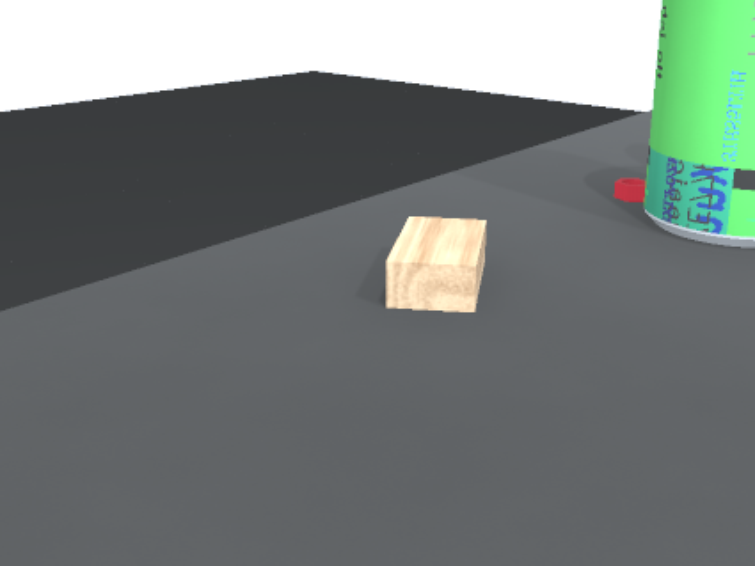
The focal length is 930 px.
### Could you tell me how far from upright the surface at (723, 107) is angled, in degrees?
0

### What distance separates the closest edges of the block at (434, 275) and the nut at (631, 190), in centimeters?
9.9

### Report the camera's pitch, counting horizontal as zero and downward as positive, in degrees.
20

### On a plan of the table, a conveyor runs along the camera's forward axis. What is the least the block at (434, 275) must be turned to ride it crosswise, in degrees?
80

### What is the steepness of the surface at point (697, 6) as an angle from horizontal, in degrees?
90

